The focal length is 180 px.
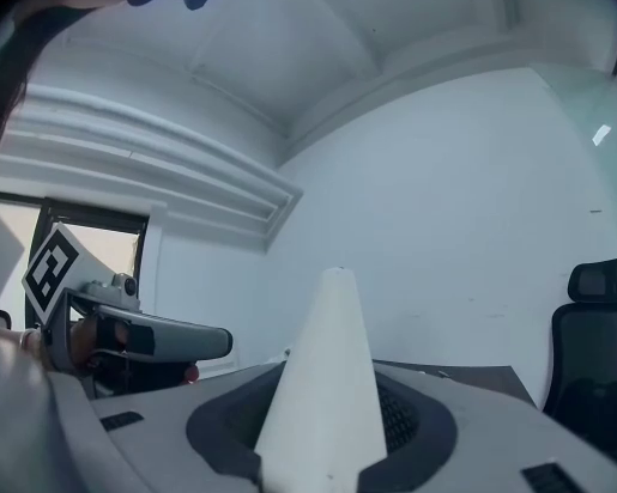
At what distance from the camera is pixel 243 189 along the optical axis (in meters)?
1.573

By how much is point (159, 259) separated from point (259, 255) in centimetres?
89.8

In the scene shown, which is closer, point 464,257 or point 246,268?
point 464,257

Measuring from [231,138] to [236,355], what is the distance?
218.1 centimetres

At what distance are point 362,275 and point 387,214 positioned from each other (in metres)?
0.404

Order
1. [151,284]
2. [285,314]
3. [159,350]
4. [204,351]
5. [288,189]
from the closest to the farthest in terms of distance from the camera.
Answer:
[159,350]
[204,351]
[151,284]
[285,314]
[288,189]

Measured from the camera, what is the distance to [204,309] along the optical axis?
1299mm

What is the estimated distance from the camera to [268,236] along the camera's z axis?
1851mm

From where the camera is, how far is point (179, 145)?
1.128 meters

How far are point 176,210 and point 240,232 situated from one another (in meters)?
0.607

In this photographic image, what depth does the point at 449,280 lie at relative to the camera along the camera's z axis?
734mm

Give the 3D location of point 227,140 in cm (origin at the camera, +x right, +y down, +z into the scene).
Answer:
(-86.0, -114.1, 175.1)

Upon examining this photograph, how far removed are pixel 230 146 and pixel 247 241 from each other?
1.033 meters

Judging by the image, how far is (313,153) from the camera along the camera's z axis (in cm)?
165.9

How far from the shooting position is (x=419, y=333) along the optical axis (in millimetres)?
761

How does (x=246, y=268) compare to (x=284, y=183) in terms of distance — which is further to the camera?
(x=246, y=268)

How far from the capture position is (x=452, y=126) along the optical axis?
852mm

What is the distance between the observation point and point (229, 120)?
5.999 feet

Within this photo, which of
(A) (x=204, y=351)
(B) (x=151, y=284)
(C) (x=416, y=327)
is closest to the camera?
(A) (x=204, y=351)

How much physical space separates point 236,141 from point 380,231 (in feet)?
5.890

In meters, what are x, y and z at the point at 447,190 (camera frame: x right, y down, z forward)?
(0.743, -0.326, 0.827)

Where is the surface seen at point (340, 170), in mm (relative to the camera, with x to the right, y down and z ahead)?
(246, -600, 1377)

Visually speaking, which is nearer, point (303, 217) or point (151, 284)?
point (151, 284)
